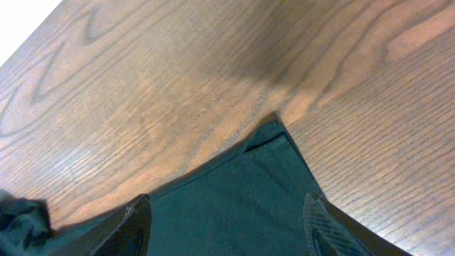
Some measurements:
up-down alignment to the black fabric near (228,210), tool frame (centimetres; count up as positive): -11
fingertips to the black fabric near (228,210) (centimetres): 16
